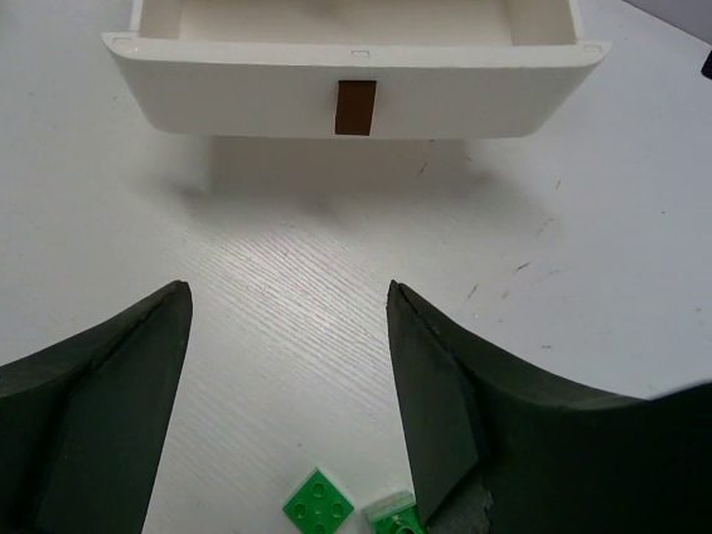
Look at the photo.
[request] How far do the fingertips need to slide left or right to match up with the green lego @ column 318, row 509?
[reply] 1.2 centimetres right
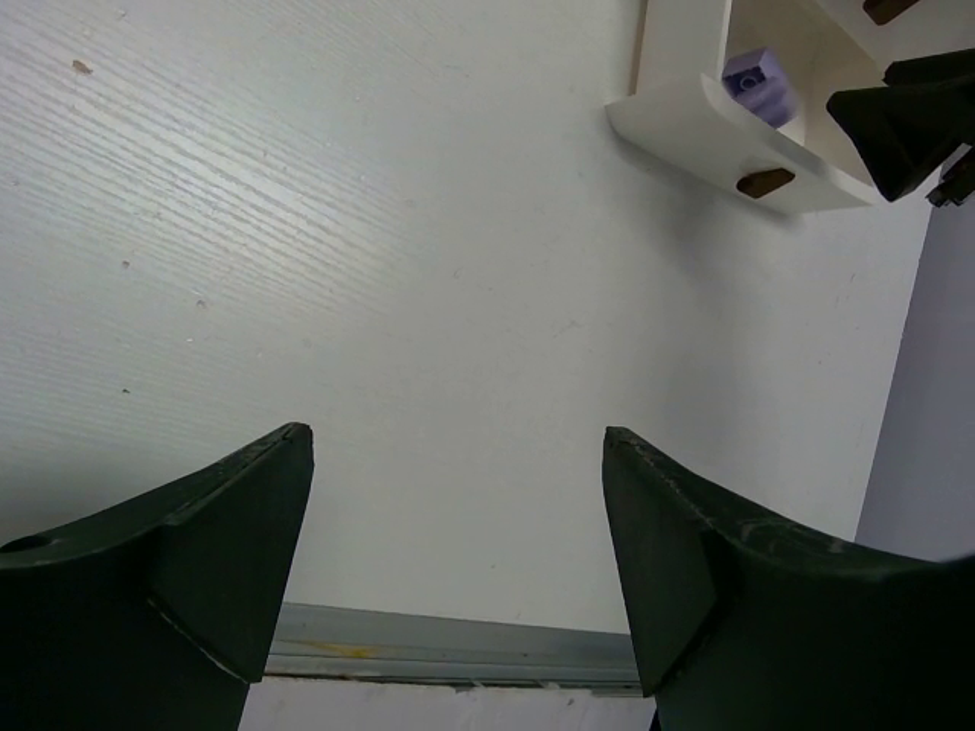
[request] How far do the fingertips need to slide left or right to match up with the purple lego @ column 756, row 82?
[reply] 21.9 centimetres right
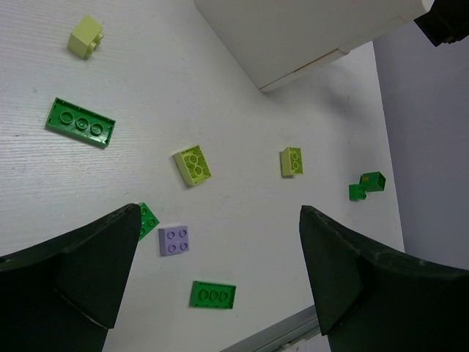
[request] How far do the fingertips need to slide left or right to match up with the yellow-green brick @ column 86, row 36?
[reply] 14.8 centimetres left
